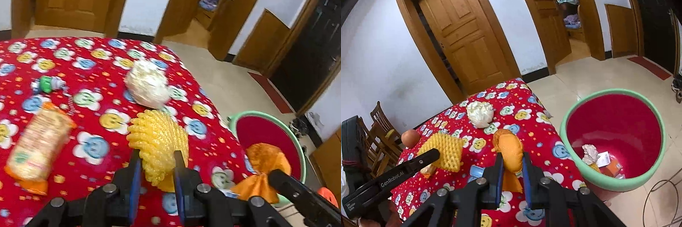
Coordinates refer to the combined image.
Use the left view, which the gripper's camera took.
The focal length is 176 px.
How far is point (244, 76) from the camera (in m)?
1.989
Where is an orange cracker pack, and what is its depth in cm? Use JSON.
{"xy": [39, 141], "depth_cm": 13.8}
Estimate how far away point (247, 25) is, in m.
1.708
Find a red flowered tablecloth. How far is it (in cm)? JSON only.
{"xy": [93, 178], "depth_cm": 15.5}
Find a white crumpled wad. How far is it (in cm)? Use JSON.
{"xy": [148, 84], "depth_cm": 22.5}
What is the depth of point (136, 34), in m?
1.475
